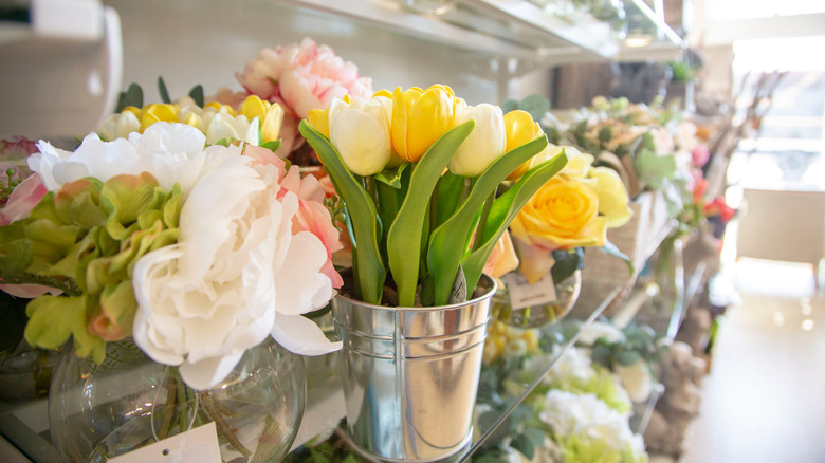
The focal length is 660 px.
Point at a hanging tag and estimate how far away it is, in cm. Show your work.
Location: (529, 291)
Edges: (507, 289), (554, 292)
Span in the image = √((554 − 507)² + (292 − 289)²) = 47 px
Actual span ≈ 5.0 cm
Depth = focal length × actual span / span in the image = 660 × 5.0 / 47 = 70.2 cm
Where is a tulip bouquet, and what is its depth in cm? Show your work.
Location: (426, 186)
Edges: (352, 252), (528, 114)
Span in the image = √((528 − 352)² + (252 − 114)²) = 224 px
Actual span ≈ 13.5 cm
Depth = focal length × actual span / span in the image = 660 × 13.5 / 224 = 39.8 cm
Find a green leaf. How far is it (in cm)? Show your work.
Location: (419, 213)
Edges: (400, 303), (448, 130)
Span in the image = √((448 − 400)² + (303 − 130)²) = 180 px
Actual span ≈ 10.8 cm
Depth = focal length × actual span / span in the image = 660 × 10.8 / 180 = 39.6 cm
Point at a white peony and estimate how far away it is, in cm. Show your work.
Location: (212, 252)
Edges: (93, 133), (300, 353)
Span in the image = √((300 − 93)² + (353 − 133)²) = 302 px
Actual span ≈ 14.6 cm
Depth = focal length × actual span / span in the image = 660 × 14.6 / 302 = 31.9 cm
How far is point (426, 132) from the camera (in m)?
0.377
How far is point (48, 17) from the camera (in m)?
0.241
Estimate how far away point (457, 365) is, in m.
0.446
